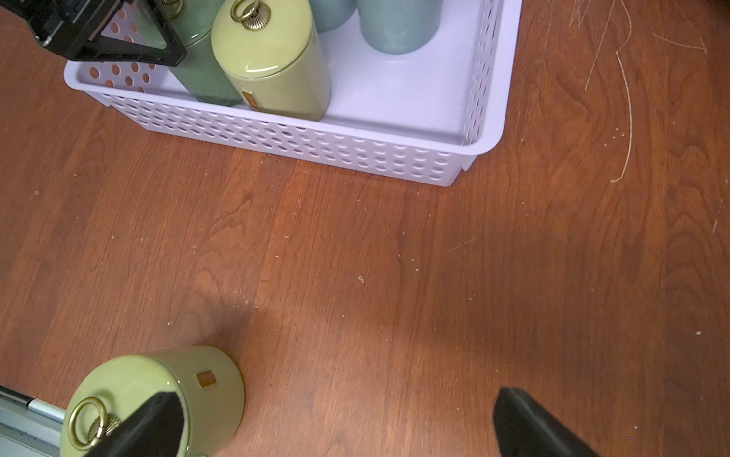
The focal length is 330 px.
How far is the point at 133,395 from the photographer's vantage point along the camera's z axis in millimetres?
178

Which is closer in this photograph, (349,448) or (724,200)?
(349,448)

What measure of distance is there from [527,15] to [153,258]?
409 millimetres

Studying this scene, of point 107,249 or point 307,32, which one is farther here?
point 107,249

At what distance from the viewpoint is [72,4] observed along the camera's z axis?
17.7cm

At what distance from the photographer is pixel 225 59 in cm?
23.0

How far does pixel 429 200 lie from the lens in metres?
0.286

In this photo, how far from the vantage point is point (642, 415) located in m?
0.240

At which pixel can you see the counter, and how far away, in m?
(394, 265), 0.276 m

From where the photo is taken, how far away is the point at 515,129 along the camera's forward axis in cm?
29.4

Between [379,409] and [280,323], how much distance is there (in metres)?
0.098

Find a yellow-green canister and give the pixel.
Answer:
(169, 381)

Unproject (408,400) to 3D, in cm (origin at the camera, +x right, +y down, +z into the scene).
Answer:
(3.1, 12.0, 25.2)

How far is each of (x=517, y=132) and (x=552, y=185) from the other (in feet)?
0.168

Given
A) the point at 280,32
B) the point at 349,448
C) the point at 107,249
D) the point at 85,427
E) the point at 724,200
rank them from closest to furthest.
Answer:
the point at 85,427
the point at 280,32
the point at 349,448
the point at 724,200
the point at 107,249

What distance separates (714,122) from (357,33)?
30.6cm

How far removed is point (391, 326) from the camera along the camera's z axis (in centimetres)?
26.5

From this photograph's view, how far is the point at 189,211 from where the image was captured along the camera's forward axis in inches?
11.85

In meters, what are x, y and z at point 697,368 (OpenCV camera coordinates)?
(0.224, 0.088, 0.244)
